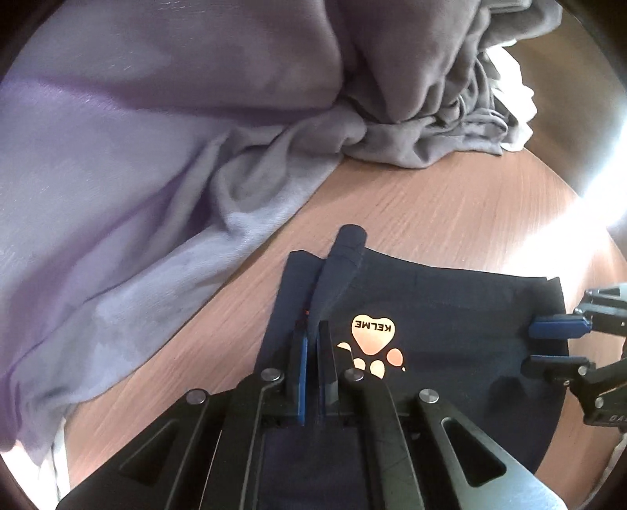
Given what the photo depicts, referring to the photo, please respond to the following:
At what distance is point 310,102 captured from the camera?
0.150 meters

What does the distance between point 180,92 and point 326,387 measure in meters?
0.163

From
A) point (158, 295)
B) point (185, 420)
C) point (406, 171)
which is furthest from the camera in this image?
point (406, 171)

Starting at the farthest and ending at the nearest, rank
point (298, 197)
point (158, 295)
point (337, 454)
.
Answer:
point (298, 197)
point (158, 295)
point (337, 454)

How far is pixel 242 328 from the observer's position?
14.4 cm

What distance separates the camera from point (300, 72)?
0.360ft

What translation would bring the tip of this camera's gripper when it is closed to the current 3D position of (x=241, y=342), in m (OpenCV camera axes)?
(-0.042, 0.012, 0.009)

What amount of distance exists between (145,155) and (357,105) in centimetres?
17.8

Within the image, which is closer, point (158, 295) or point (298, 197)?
point (158, 295)

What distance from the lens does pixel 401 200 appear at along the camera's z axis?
18.7cm

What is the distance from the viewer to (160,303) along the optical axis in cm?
12.3

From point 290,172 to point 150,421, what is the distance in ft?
0.702

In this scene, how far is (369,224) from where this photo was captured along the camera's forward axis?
17.6 cm

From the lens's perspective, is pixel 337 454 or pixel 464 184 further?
pixel 464 184

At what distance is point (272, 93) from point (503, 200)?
242 millimetres

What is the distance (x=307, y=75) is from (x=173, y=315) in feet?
0.568

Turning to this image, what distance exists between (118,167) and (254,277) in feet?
0.380

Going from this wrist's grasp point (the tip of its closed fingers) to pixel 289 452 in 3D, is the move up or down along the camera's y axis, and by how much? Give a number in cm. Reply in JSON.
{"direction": "down", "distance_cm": 6.6}

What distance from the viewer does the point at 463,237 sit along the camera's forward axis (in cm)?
16.6

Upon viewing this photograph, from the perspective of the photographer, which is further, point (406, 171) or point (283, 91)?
point (406, 171)

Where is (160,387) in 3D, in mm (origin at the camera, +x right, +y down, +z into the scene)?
(-101, 82, 125)

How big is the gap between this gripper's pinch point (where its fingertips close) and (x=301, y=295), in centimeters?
2.5

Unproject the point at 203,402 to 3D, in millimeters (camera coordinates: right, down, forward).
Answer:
(-35, 45, 65)

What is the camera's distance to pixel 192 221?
15.2 centimetres

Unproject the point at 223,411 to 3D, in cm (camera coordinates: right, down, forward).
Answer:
(-3.0, 5.0, 6.8)

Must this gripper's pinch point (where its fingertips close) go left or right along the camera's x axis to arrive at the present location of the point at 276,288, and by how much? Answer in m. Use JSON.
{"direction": "left", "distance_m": 0.022}

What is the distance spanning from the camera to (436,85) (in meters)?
0.138
